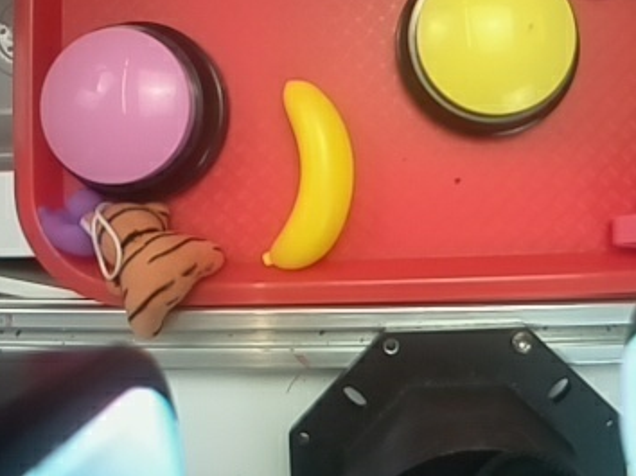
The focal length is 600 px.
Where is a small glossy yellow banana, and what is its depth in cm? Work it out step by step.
Location: (315, 175)
Edges: (303, 268), (324, 94)
Size in the image = sqrt((324 - 303)^2 + (268 - 94)^2) = 175 px
Actual size: about 8.2 cm
Depth = focal length * actual size / size in the image = 600 * 8.2 / 175 = 28.1 cm
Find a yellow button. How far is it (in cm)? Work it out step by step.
Location: (494, 38)
Edges: (399, 43), (577, 43)
Size in the image = 577 - 399 = 178 px
Actual size: about 8.0 cm
Depth = focal length * actual size / size in the image = 600 * 8.0 / 178 = 27.0 cm
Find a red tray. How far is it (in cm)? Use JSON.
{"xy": [437, 200], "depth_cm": 29.0}
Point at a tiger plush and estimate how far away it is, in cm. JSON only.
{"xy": [155, 261], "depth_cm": 25.3}
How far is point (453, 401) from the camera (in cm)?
24.3
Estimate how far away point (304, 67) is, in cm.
29.1
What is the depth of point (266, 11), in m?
0.291
